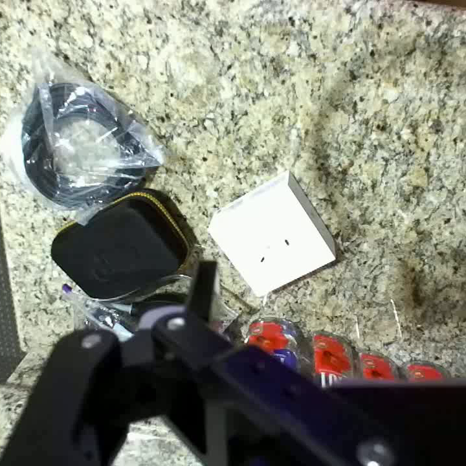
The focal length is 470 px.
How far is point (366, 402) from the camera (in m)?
0.092
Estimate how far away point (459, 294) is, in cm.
56.3
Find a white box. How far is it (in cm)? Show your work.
Location: (269, 233)
Edges: (246, 194), (296, 278)
Apparent span = √((296 − 246)² + (278 − 194)²) = 98 px
Real span ≈ 10.6 cm
Distance from the camera = focal length × real span / apparent span = 470 × 10.6 / 98 = 50.8 cm
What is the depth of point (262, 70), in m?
0.465
